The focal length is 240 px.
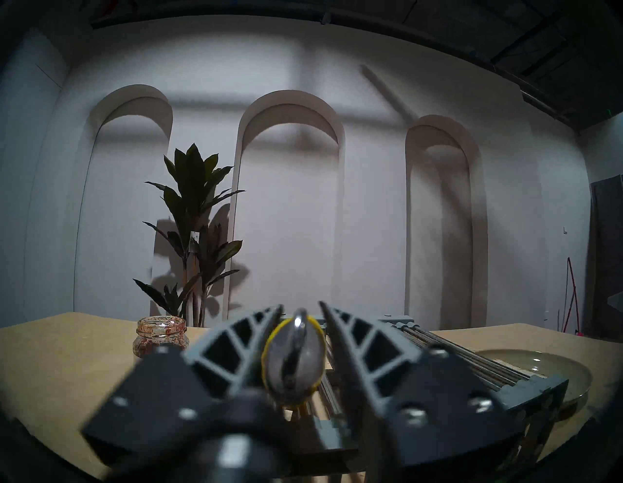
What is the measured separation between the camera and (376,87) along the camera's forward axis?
184.9 centimetres

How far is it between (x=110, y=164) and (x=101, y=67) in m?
0.93

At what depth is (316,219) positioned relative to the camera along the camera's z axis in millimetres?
1870

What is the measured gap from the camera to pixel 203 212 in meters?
1.46

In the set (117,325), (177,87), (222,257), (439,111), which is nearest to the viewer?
(117,325)

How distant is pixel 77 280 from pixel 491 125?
153.68 inches

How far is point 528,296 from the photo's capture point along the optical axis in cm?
185.5

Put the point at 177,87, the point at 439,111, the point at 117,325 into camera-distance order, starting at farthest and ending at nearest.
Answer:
the point at 439,111 → the point at 177,87 → the point at 117,325

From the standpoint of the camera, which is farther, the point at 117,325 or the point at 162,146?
the point at 162,146

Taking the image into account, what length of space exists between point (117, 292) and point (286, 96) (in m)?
2.01

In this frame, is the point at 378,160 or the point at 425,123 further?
the point at 425,123

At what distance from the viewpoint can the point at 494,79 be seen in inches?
81.49

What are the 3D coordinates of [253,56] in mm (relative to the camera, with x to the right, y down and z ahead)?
(-430, -1479, 1734)

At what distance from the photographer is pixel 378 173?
1773 mm

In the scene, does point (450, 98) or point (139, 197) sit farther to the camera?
point (450, 98)

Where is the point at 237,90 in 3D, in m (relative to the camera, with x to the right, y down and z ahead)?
(-0.521, -1.135, 1.688)

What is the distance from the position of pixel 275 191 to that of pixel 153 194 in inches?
36.92

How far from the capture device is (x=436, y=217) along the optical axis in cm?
202.0

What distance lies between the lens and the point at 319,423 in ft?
0.33

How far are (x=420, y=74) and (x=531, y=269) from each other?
2.08 meters

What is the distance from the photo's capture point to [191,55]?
1.67 metres

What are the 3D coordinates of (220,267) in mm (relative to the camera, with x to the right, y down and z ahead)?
(-567, 182, 1546)

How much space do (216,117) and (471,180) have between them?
89.57 inches
